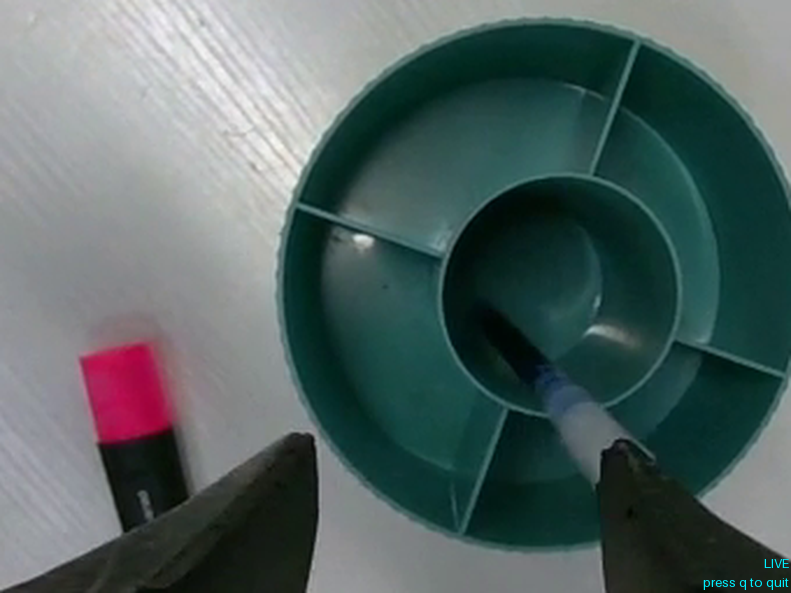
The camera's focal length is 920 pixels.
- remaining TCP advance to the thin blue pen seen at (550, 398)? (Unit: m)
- Close to 0.050 m.
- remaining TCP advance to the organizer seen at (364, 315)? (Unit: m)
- About 0.132 m along the axis.
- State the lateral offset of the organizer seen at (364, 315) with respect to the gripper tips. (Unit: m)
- That's 0.039 m left.
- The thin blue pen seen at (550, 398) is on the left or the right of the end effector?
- From what I can see, right.
